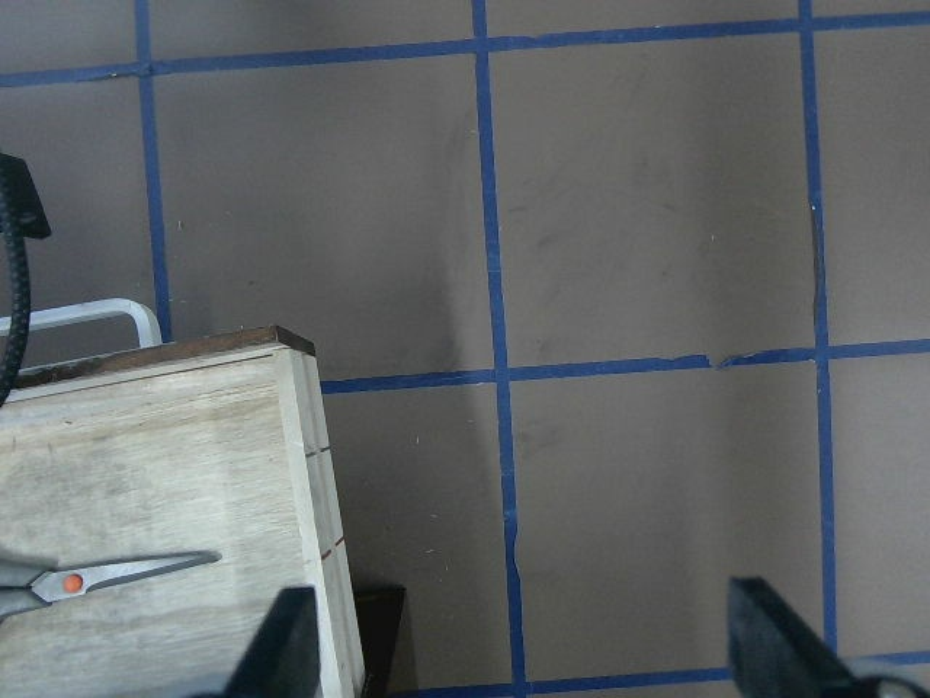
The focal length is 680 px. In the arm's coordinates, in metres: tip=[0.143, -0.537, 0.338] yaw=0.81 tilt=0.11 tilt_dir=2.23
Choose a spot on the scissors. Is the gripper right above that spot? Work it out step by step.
Scissors: pixel (31, 588)
Going straight down, the gripper lands at: (482, 434)
Error right in the image ~ -0.258 m
Error up in the image ~ -0.066 m
Image right, in the arm's axes = (cos(yaw), sin(yaw)) = (cos(0.81), sin(0.81)) = (0.689, 0.724)
Image up, in the arm's axes = (-sin(yaw), cos(yaw)) = (-0.724, 0.689)
Move = error right * image right + error up * image up = -0.258 * (0.689, 0.724) + (-0.066) * (-0.724, 0.689) = (-0.130, -0.232) m
New position = tip + move = (0.143, -0.537) + (-0.130, -0.232) = (0.013, -0.769) m
Distance to move = sqrt((-0.130)**2 + (-0.232)**2) = 0.266 m
Lined up (within 0.02 m)? 0.266 >= 0.02, so no
